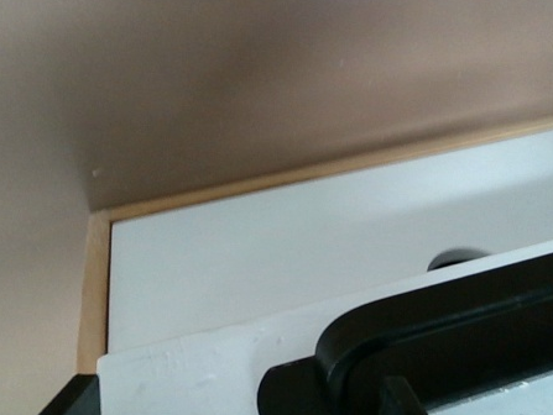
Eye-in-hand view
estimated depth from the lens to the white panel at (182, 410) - 6.7 inches
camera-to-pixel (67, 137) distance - 9.6 inches
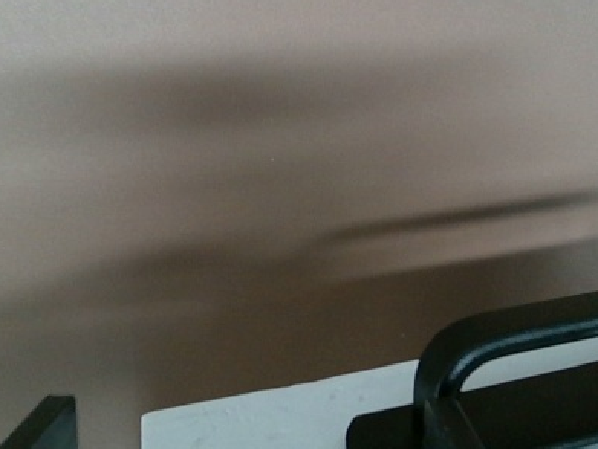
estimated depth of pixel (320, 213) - 11.8 inches
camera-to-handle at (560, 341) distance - 6.2 inches
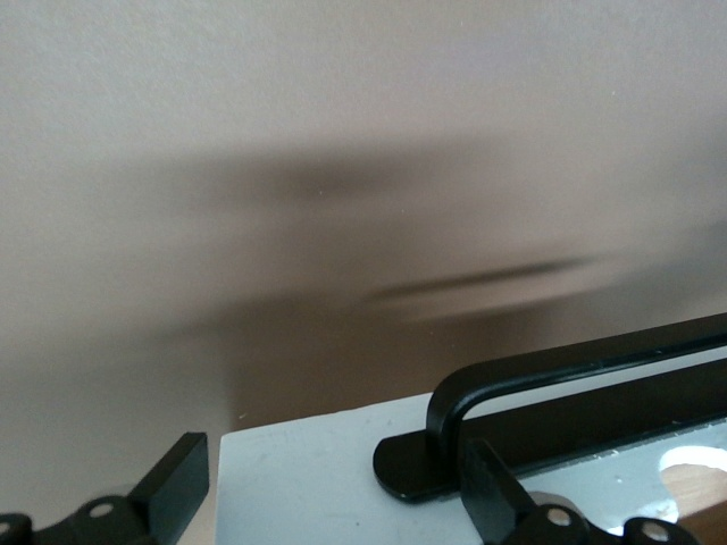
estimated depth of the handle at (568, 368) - 6.2 inches
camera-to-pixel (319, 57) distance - 9.4 inches
